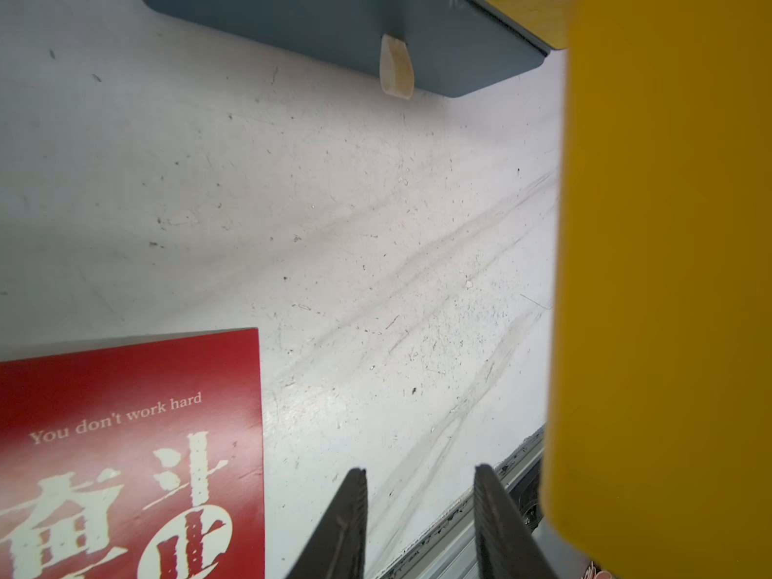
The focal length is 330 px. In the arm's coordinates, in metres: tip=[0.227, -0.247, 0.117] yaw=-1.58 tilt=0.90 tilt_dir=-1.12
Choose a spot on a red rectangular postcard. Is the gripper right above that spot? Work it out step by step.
Red rectangular postcard: pixel (97, 477)
Going straight down, the gripper lands at: (263, 388)
Offset right in the image ≈ -0.060 m
Offset up in the image ≈ -0.014 m
Image right, in the arm's axes = (cos(yaw), sin(yaw)) = (cos(-1.58), sin(-1.58)) = (-0.009, -1.000)
Image up, in the arm's axes = (-sin(yaw), cos(yaw)) = (1.000, -0.009)
Move = offset right * image right + offset up * image up = -0.060 * (-0.009, -1.000) + (-0.014) * (1.000, -0.009) = (-0.013, 0.060) m
New position = tip + move = (0.227, -0.247) + (-0.013, 0.060) = (0.214, -0.187) m
Distance to move = sqrt((-0.013)^2 + 0.060^2) = 0.061 m
Lined up (within 0.02 m)? 0.061 >= 0.02, so no
